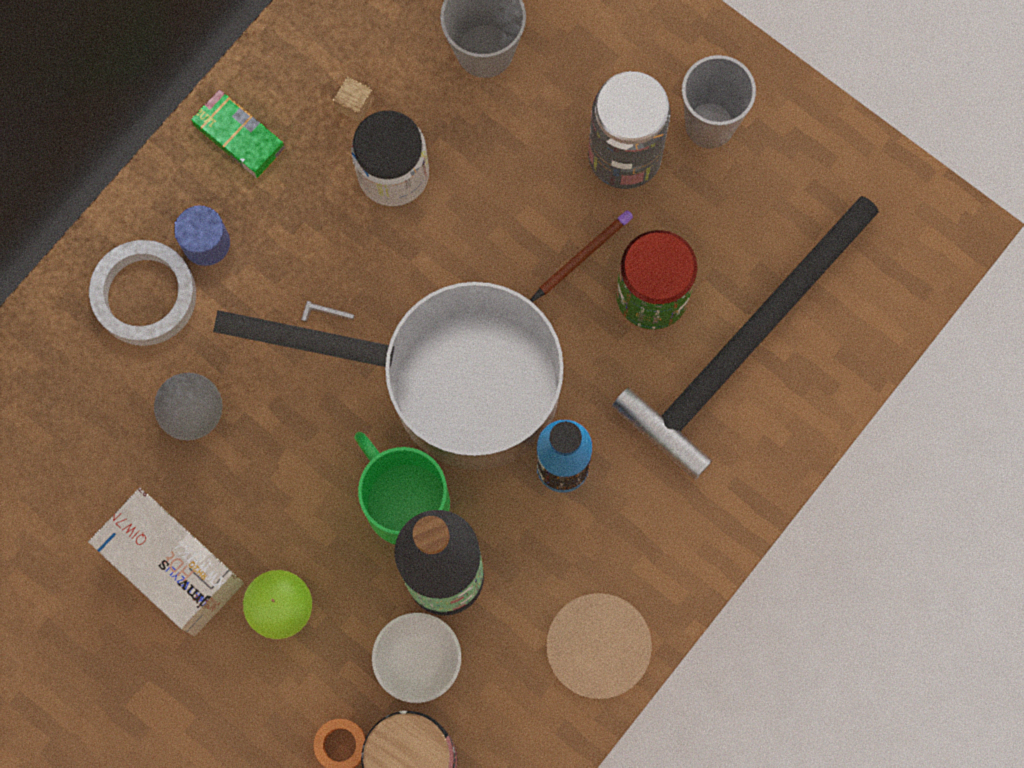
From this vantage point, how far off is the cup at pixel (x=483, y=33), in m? 2.08
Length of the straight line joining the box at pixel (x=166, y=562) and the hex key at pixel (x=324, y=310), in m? 0.31
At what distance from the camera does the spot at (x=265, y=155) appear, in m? 2.04
